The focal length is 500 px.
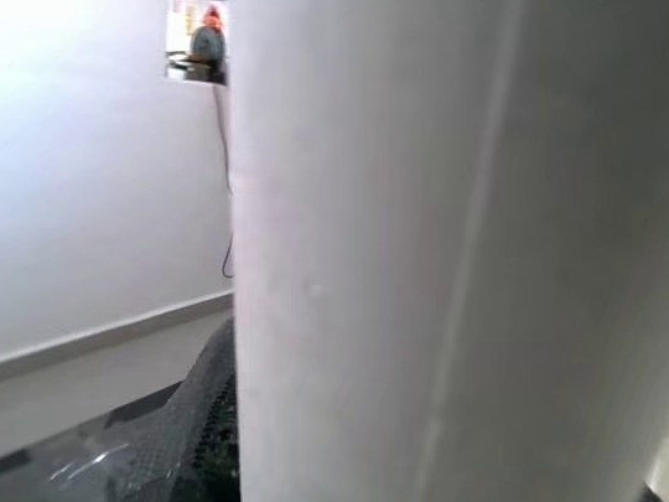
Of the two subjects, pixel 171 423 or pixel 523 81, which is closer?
pixel 523 81

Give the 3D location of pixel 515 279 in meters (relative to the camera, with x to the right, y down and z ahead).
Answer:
(0.017, 0.003, 0.048)

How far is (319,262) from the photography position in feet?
0.163

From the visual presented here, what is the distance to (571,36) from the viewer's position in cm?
4.2

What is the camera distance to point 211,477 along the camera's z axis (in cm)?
6.1

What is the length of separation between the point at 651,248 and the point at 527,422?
2.2 centimetres

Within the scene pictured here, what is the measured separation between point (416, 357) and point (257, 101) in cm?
3.0

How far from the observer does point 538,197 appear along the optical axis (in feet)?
0.149

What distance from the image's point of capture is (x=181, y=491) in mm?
59

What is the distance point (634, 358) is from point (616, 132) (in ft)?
0.083

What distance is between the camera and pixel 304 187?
48 millimetres

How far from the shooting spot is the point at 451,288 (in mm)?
48

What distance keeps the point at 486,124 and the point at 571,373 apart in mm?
28

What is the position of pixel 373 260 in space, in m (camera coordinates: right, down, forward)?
(0.004, 0.001, 0.047)

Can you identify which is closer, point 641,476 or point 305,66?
point 305,66

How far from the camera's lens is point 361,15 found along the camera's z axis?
0.141ft
